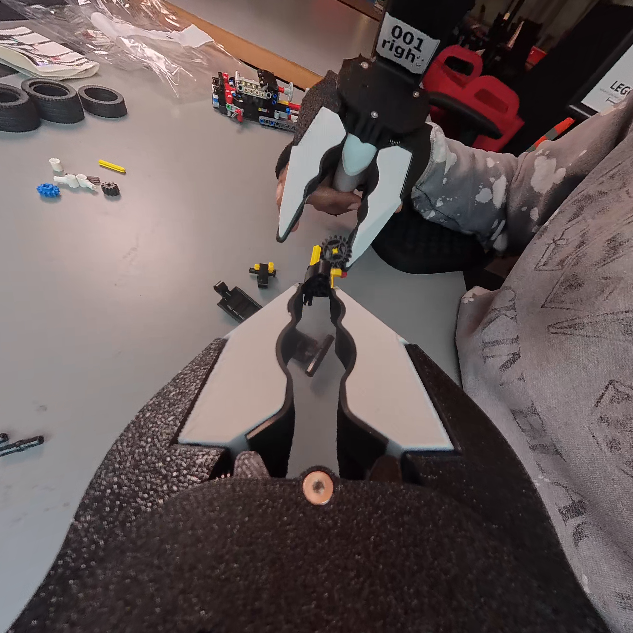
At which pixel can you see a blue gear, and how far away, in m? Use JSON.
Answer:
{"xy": [48, 190], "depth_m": 0.222}

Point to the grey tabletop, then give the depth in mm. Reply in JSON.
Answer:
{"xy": [137, 274], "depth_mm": 213}

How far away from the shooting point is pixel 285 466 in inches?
6.69

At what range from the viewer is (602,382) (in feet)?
0.506

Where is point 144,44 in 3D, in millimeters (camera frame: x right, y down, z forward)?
(-244, -388, 378)

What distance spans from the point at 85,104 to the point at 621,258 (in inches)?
20.18

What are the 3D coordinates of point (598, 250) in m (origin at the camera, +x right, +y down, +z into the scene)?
(0.199, -0.046, 0.187)

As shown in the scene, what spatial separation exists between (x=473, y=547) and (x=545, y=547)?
0.015 metres

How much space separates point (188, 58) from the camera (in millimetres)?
417

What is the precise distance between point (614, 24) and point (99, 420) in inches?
55.63

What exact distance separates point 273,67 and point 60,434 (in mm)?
671

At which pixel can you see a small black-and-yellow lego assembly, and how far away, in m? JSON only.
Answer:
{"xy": [322, 274], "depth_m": 0.133}

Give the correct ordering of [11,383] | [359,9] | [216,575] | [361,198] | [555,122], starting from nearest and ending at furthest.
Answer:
[216,575]
[11,383]
[361,198]
[555,122]
[359,9]

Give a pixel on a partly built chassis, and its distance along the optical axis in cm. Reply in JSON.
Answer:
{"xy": [252, 99], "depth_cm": 39.4}

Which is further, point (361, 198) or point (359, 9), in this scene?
point (359, 9)

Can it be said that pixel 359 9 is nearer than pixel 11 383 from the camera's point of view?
No

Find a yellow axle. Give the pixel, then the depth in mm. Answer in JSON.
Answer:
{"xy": [112, 166], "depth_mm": 263}

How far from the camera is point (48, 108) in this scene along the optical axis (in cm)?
26.7

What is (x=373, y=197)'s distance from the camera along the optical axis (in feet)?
0.598

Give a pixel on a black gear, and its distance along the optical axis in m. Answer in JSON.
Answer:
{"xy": [336, 252], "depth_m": 0.159}

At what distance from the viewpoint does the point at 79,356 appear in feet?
0.555

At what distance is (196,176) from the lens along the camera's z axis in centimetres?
30.0

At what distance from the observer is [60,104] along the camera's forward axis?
26.8 centimetres
